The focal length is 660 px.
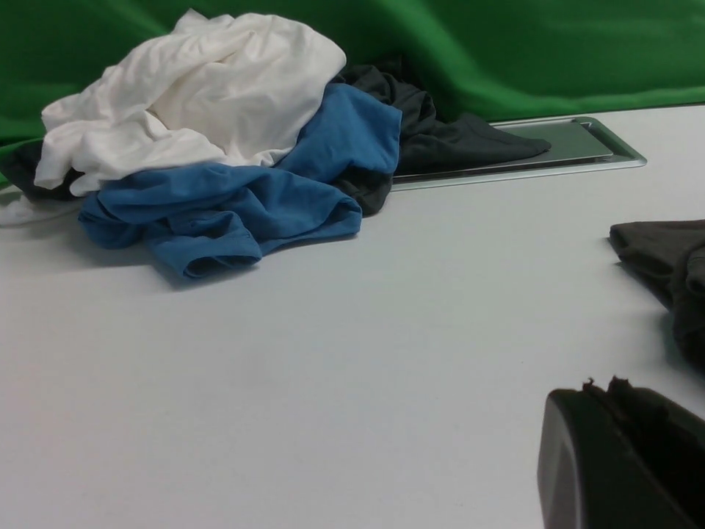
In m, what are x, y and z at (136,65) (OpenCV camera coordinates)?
(-0.171, -0.158, 0.529)

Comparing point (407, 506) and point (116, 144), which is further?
point (116, 144)

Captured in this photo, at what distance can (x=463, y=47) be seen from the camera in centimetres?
63.3

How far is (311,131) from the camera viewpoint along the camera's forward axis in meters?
0.522

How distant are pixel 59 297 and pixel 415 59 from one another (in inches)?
15.13

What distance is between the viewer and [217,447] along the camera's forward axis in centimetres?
31.8

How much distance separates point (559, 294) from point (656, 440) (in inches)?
12.80

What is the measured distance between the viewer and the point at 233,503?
0.290 meters

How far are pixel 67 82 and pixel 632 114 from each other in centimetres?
54.6

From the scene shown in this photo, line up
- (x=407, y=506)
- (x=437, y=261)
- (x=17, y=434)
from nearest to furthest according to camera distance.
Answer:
(x=407, y=506) < (x=17, y=434) < (x=437, y=261)

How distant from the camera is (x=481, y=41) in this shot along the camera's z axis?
24.84 inches

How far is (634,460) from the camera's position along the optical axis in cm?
9.3

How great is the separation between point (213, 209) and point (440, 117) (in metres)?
0.289

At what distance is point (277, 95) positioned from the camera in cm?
51.0

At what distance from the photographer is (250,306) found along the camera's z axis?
0.414 m

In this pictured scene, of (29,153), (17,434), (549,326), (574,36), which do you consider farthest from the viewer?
(574,36)

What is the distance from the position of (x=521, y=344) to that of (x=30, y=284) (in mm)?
326

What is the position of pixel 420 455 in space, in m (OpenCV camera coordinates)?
(0.032, 0.089, 0.307)

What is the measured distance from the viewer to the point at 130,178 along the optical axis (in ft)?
1.569

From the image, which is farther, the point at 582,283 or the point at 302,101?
the point at 302,101

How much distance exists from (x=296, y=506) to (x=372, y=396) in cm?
7.4

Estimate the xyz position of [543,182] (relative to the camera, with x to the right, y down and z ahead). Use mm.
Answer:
(156, -67, 546)

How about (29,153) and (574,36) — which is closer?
(29,153)
